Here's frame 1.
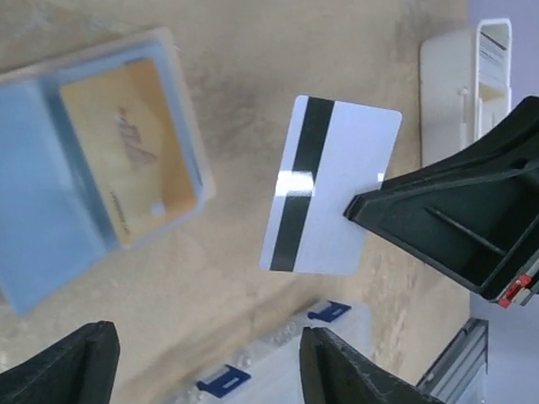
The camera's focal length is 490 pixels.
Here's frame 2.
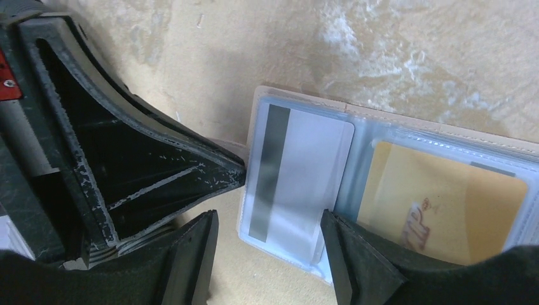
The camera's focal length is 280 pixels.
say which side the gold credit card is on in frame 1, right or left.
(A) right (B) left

(B)

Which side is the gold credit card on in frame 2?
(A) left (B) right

(B)

